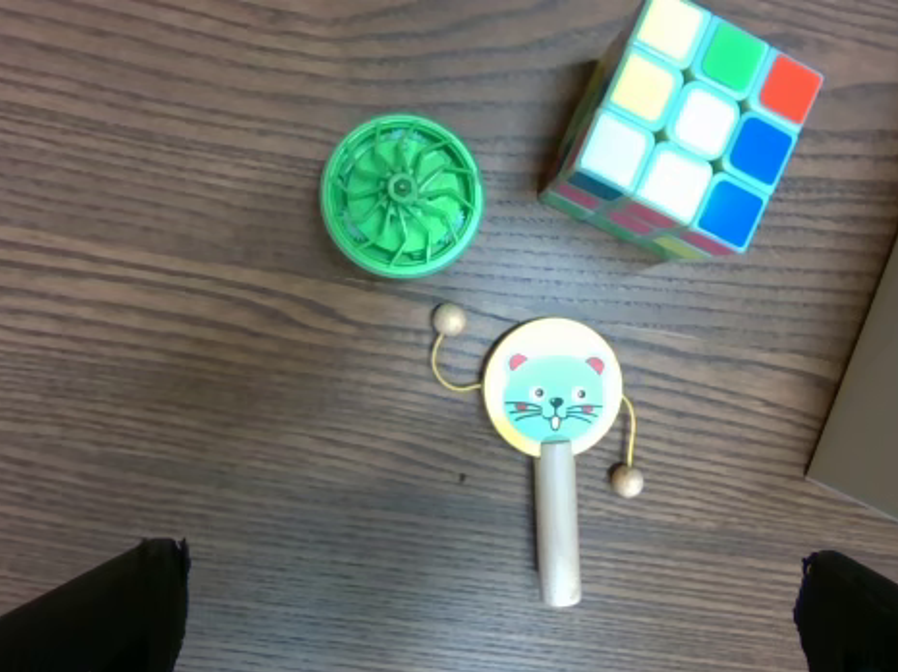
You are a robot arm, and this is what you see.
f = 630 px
<question>If y increases upward from the bottom of the image, is the y of the yellow disc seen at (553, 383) minus the y of the cube seen at (698, 99) negative or positive?
[A] negative
[B] positive</question>
<answer>[A]</answer>
<question>Measuring horizontal pixel position from the image's left edge, is the cube seen at (698, 99) farther from that edge than the yellow disc?
[A] yes
[B] no</question>
<answer>[A]</answer>
<question>If the robot must leave behind whichever item appears nearer the top of the photo, which of the yellow disc or the cube seen at (698, 99) does it take?
[A] the cube
[B] the yellow disc</question>
<answer>[B]</answer>
<question>If this photo were rotated 180 degrees, would the green toy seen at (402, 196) end up to the left or right of the cube seen at (698, 99)?
[A] right
[B] left</question>
<answer>[A]</answer>
